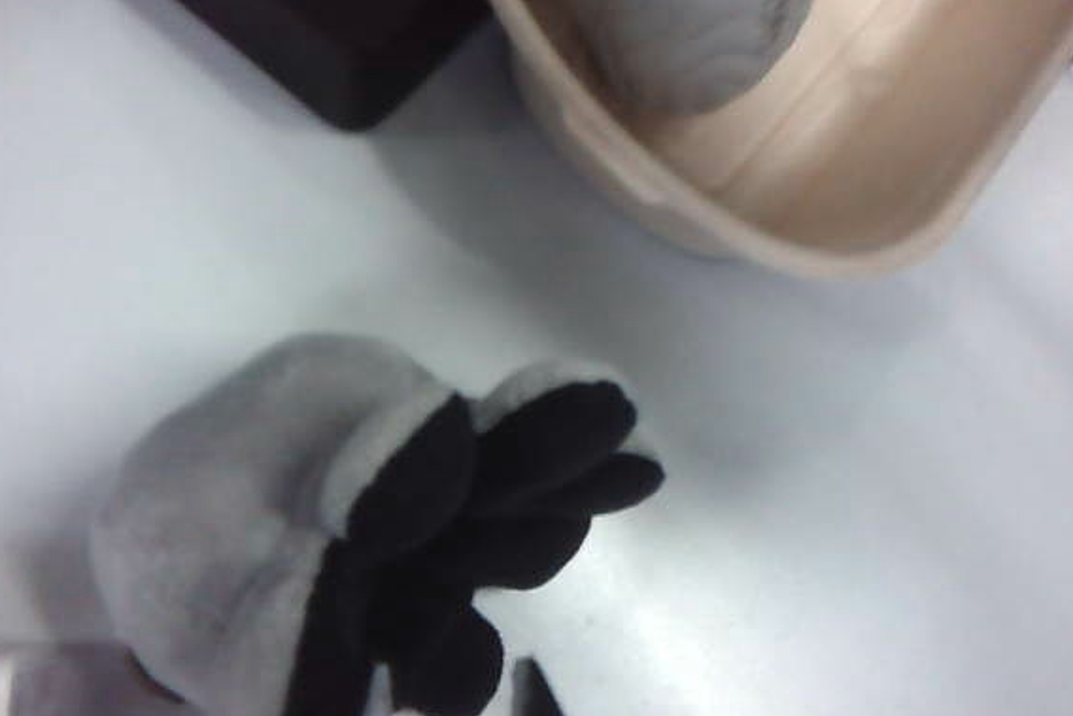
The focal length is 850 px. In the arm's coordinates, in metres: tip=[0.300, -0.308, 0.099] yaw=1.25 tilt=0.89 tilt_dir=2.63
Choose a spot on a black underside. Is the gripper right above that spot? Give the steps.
Black underside: pixel (478, 535)
Going straight down, the gripper lands at: (419, 667)
Gap right in the picture ≈ 0.009 m
Gap up in the picture ≈ 0.019 m
Picture right, in the arm's axes = (cos(yaw), sin(yaw)) = (cos(1.25), sin(1.25)) = (0.315, 0.949)
Picture up, in the arm's axes = (-sin(yaw), cos(yaw)) = (-0.949, 0.315)
Move = gap right × picture right + gap up × picture up = 0.009 × (0.315, 0.949) + 0.019 × (-0.949, 0.315) = (-0.015, 0.015) m
Goal = tip + move = (0.300, -0.308) + (-0.015, 0.015) = (0.285, -0.293) m
Length of the move = √((-0.015)² + 0.015²) = 0.021 m
Lined up (within 0.02 m)? 0.021 ≥ 0.02, so no
